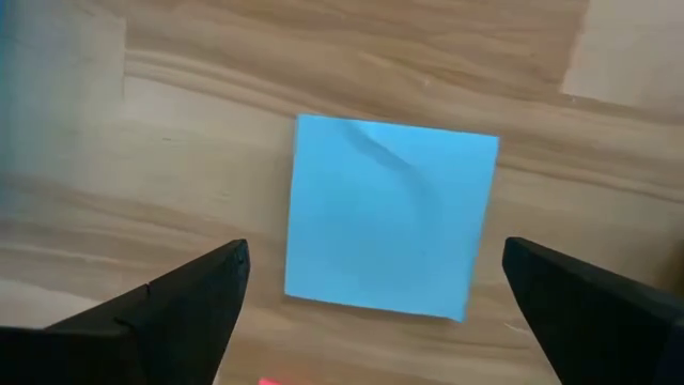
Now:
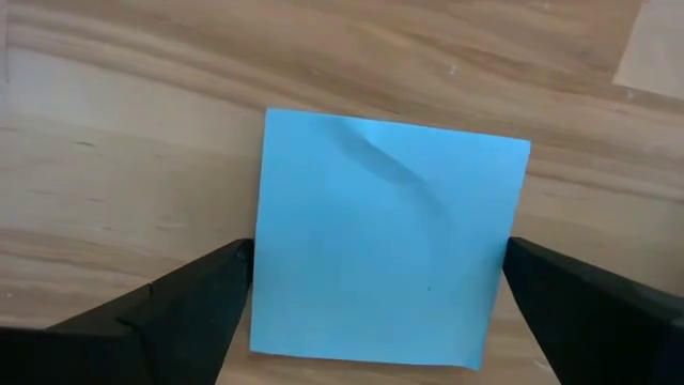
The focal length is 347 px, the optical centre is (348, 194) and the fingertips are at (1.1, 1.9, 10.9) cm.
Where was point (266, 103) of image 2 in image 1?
[295, 111]
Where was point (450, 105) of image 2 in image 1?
[427, 110]
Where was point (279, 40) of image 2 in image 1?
[303, 67]
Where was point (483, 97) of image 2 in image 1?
[453, 104]
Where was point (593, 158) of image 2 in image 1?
[549, 153]
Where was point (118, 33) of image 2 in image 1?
[194, 65]
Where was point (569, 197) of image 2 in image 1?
[531, 184]
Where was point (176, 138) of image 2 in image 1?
[233, 137]
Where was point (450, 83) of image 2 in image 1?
[426, 94]
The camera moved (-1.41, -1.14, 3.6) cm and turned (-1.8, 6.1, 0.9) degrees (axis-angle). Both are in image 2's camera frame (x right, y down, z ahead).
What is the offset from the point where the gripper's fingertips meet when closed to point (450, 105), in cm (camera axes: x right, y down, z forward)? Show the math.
Same point in image 1: (427, 110)
Lens distortion: small
With the camera's turn undone = (427, 110) rotated by (1.8, -6.1, -0.9) degrees = (388, 99)
Disparity in x = 388 - 450 = -62 px
Pixels from centre = 388 - 348 = 40 px
Depth = (focal length * move right - pixels from centre * move ahead) / disparity = (347 * (-1.41) - 40 * 3.6) / (-62) = (-489.27 - 144) / (-62) = -633.27 / (-62) = 10.2 cm
Right of the camera = (x - centre x) * depth / focal length = (450 - 348) * 10.2 / 347 = 3.0 cm
Down from the camera = (y - centre y) * depth / focal length = (105 - 194) * 10.2 / 347 = -2.6 cm
Offset = (right, down, depth) - fingertips = (3.0, -2.6, 10.2) - (1.1, 1.9, 10.9) = (1.9, -4.5, -0.7) cm
Between the fingers? no
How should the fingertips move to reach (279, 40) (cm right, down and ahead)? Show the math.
Same point in image 1: (303, 67)
Lens distortion: small
With the camera's turn undone = (303, 67) rotated by (1.8, -6.1, -0.9) degrees = (262, 53)
Disparity in x = 262 - 279 = -17 px
Pixels from centre = 262 - 348 = -86 px
Depth = (focal length * move right - pixels from centre * move ahead) / disparity = (347 * (-1.41) - (-86) * 3.6) / (-17) = (-489.27 - (-309.6)) / (-17) = -179.67 / (-17) = 10.6 cm
Right of the camera = (x - centre x) * depth / focal length = (279 - 348) * 10.6 / 347 = -2.1 cm
Down from the camera = (y - centre y) * depth / focal length = (40 - 194) * 10.6 / 347 = -4.7 cm
Offset = (right, down, depth) - fingertips = (-2.1, -4.7, 10.6) - (1.1, 1.9, 10.9) = (-3.2, -6.6, -0.3) cm
Between the fingers? no
